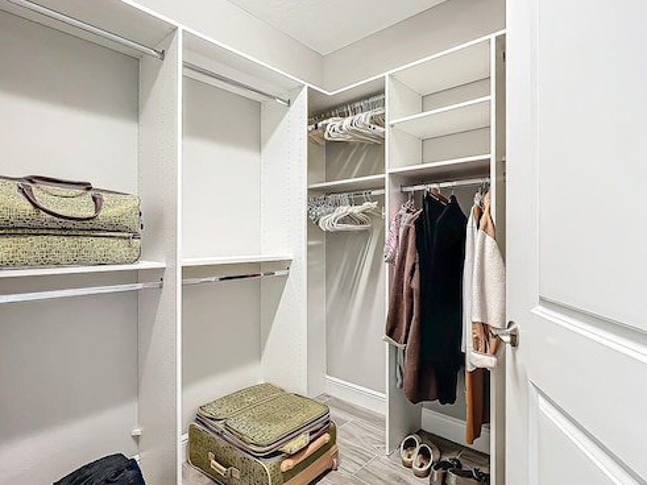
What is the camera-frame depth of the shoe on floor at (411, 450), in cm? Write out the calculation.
Edges: (416, 433), (404, 466)
Physical size across the line of sight ≈ 19.8 cm
Size in pixels = √((416 − 404)² + (466 − 433)²) = 35 px
Focal length ≈ 370 px
Distance from the camera = focal length × physical size ÷ size in pixels = 370 × 19.8 ÷ 35 = 209.3 cm
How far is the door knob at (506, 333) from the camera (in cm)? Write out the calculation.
Edges: (491, 334), (518, 334)
Physical size across the line of sight ≈ 7.9 cm
Size in pixels = 518 − 491 = 27 px
Distance from the camera = focal length × physical size ÷ size in pixels = 370 × 7.9 ÷ 27 = 108.3 cm
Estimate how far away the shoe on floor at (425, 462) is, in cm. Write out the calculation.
Edges: (433, 445), (414, 474)
Physical size across the line of sight ≈ 18.8 cm
Size in pixels = √((433 − 414)² + (474 − 445)²) = 35 px
Distance from the camera = focal length × physical size ÷ size in pixels = 370 × 18.8 ÷ 35 = 198.7 cm
